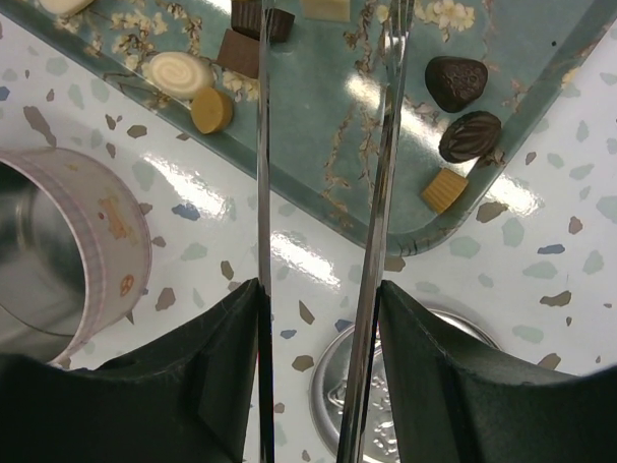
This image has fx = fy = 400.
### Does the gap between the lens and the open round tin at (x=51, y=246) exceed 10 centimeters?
Yes

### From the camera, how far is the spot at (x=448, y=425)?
About 6.6 centimeters

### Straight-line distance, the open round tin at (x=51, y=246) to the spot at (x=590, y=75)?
About 36.6 centimeters

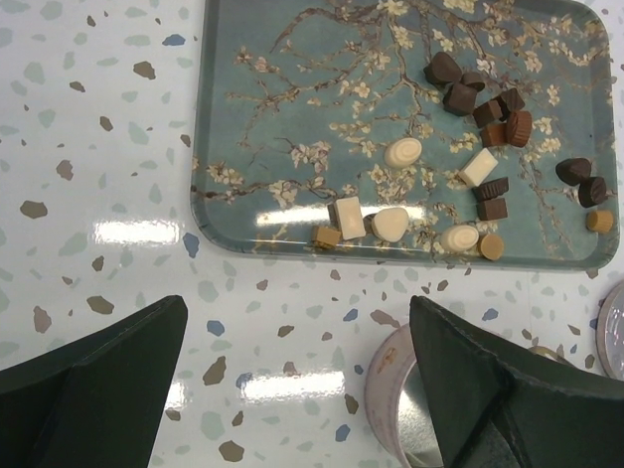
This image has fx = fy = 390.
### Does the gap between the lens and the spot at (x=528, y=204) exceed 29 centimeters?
Yes

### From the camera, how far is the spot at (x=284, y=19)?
About 36.8 centimeters

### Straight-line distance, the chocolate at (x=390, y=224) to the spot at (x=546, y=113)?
About 24.1 centimeters

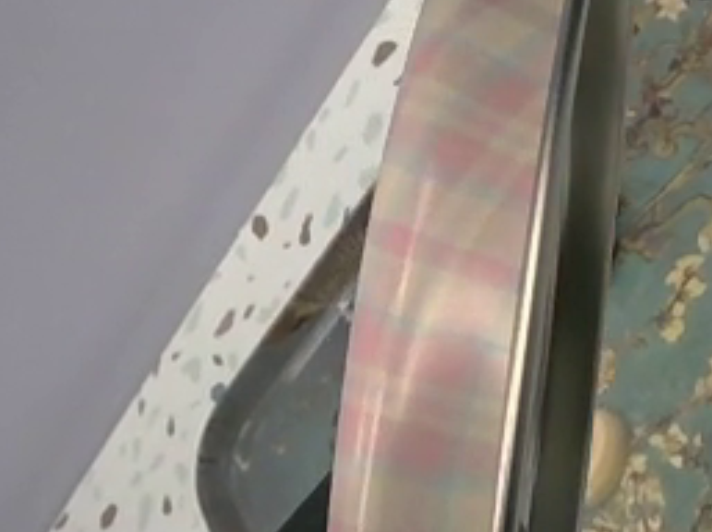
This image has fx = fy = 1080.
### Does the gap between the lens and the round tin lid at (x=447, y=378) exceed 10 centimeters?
No

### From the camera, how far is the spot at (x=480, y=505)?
About 7.2 centimeters

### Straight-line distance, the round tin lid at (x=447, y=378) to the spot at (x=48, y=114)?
About 58.3 centimeters

